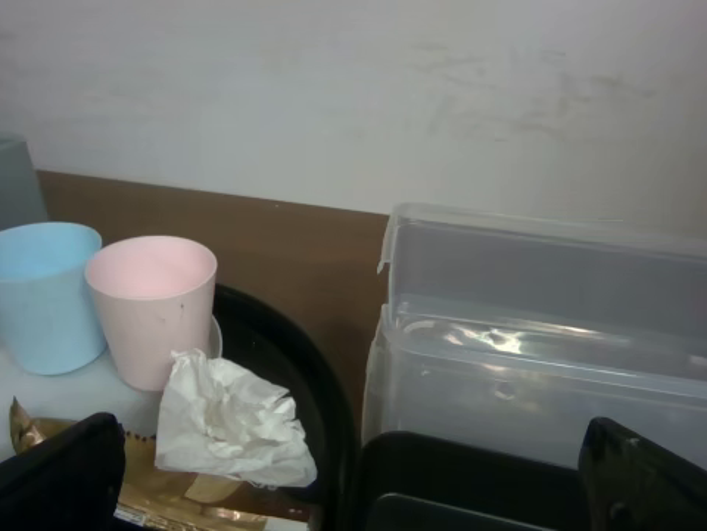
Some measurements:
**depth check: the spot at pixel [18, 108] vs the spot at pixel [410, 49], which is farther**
the spot at pixel [18, 108]

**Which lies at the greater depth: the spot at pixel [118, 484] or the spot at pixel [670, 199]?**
the spot at pixel [670, 199]

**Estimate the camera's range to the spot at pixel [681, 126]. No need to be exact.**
53 centimeters

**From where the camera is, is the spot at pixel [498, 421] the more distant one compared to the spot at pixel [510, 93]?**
no

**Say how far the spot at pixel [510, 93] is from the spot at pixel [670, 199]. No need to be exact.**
23 centimeters

